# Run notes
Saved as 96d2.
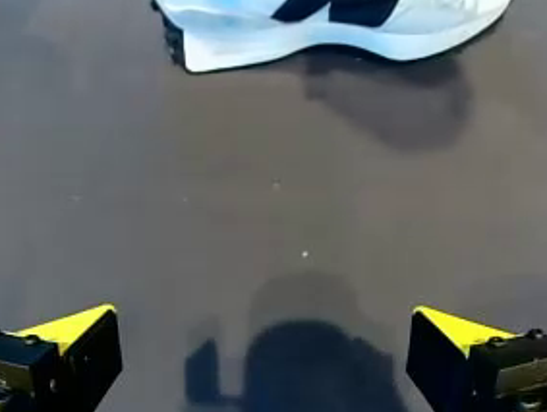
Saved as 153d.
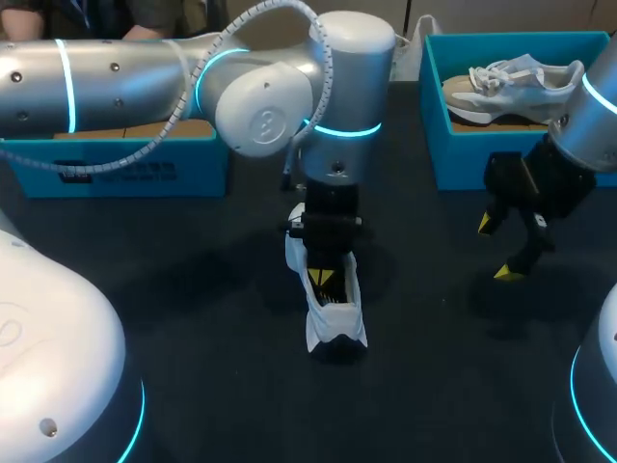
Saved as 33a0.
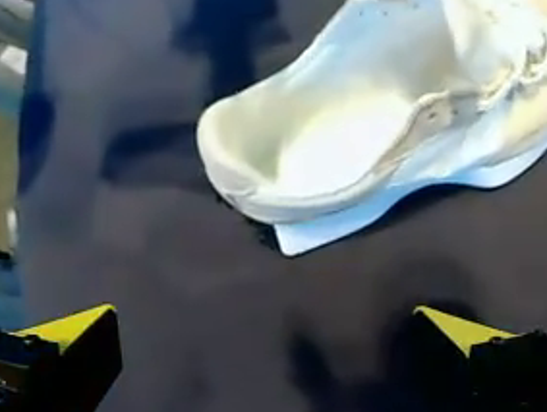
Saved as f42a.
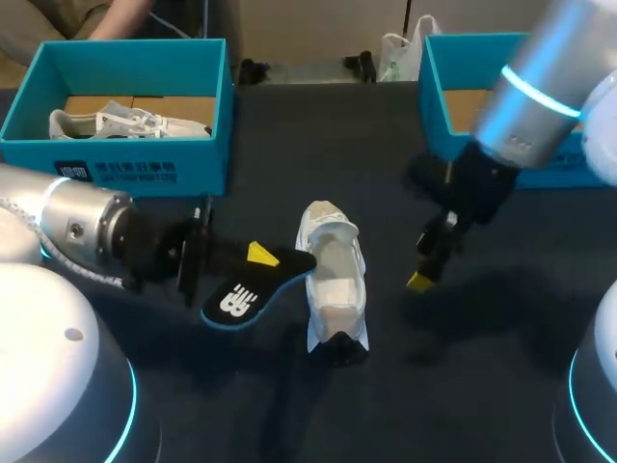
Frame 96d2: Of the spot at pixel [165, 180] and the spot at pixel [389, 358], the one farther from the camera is the spot at pixel [165, 180].
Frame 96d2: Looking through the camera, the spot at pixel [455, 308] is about 9.3 inches away.
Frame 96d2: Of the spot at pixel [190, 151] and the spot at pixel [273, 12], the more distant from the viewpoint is the spot at pixel [190, 151].
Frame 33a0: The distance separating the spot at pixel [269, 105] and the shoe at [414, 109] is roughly 3.8 inches.
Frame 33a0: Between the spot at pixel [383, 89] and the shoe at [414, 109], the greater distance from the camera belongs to the spot at pixel [383, 89].
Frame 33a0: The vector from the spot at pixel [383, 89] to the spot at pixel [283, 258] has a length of 5.4 inches.
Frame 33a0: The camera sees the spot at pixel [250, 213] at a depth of 9.1 inches.
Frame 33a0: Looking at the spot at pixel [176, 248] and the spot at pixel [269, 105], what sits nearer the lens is the spot at pixel [269, 105].
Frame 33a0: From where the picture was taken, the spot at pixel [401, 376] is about 9.8 inches away.
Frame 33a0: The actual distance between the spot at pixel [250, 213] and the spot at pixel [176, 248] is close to 4.8 inches.
